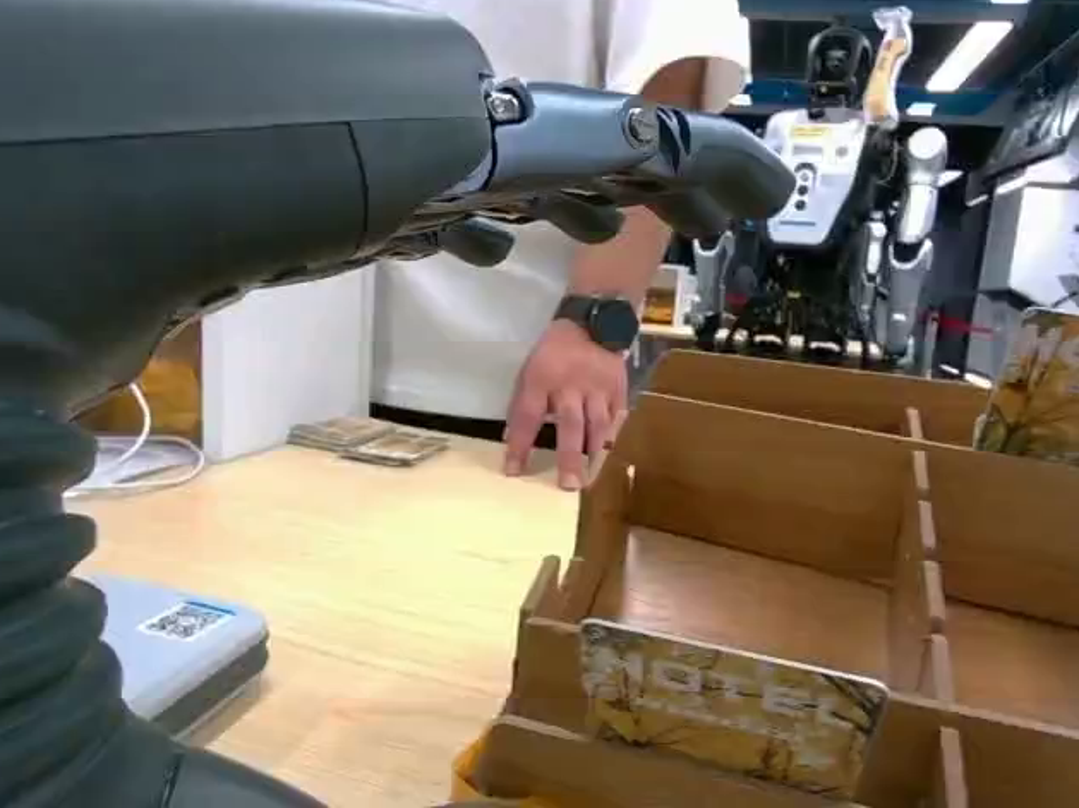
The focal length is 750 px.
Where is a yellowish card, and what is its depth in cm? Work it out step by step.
Pixel: (767, 717)
Edges: (584, 679), (869, 742)
Size in pixels = sqrt((869 - 584)^2 + (742 - 679)^2) = 292 px
Actual size: about 5.4 cm
Depth = focal length * actual size / size in pixels = 750 * 5.4 / 292 = 13.9 cm
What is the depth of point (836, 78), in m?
2.126
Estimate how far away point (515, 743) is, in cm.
16.3
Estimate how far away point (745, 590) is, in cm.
25.1
